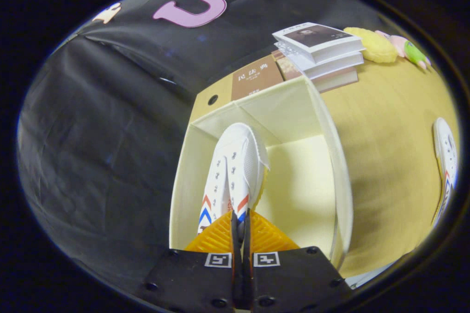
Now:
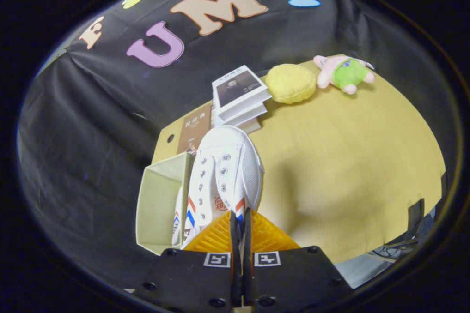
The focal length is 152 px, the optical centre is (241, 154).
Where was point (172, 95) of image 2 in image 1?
[211, 54]
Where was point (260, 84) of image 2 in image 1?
[350, 34]
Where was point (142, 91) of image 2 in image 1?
[173, 51]
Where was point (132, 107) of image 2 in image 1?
[160, 72]
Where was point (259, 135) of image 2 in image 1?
[358, 87]
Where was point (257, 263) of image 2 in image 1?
on the gripper
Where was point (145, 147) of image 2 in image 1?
[176, 115]
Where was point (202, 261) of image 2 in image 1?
on the gripper
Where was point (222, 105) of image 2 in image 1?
[308, 45]
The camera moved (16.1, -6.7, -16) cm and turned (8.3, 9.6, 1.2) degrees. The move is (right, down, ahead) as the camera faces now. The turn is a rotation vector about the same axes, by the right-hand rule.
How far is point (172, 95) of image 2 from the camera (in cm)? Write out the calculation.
In image 1: (211, 54)
Lens distortion: too large to triangulate
Estimated depth ≈ 78.9 cm
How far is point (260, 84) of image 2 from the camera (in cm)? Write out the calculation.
In image 1: (350, 34)
Lens distortion: too large to triangulate
Estimated depth ≈ 40.6 cm
